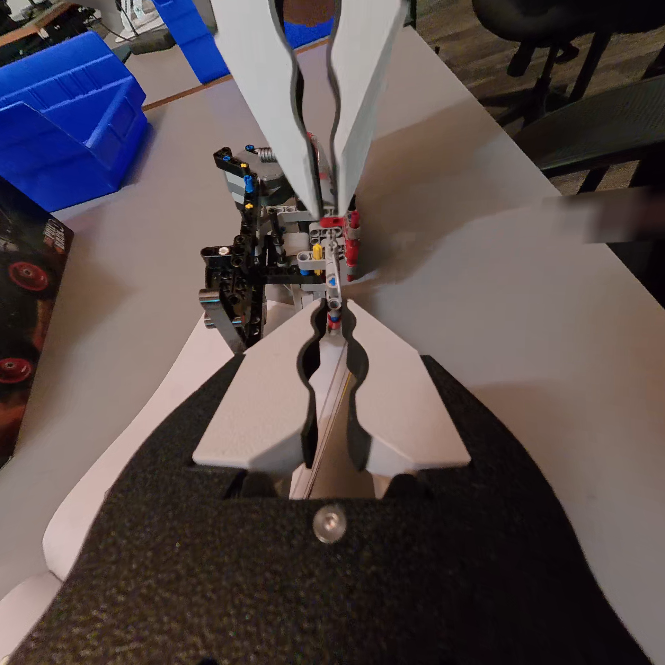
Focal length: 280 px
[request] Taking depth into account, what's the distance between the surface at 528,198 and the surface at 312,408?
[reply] It's about 231 mm.
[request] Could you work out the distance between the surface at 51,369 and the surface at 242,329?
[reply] I get 216 mm.
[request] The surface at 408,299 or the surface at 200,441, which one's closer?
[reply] the surface at 200,441
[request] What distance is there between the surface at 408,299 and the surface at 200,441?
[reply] roughly 154 mm
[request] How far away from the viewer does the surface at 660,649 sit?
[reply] 97 mm or so.
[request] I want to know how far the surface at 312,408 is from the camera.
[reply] Roughly 76 mm from the viewpoint.
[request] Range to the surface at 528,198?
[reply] I'd estimate 205 mm.
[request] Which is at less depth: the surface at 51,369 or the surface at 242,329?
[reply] Going with the surface at 242,329.
